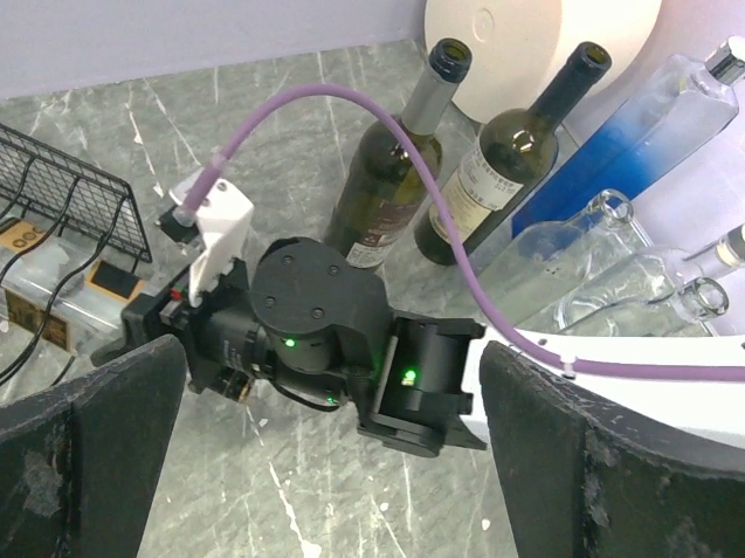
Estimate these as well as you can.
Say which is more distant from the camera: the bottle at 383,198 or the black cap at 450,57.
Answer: Between the black cap at 450,57 and the bottle at 383,198, the one that lies farther from the camera is the bottle.
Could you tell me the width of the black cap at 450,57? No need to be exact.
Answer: The breadth of the black cap at 450,57 is about 28 millimetres.
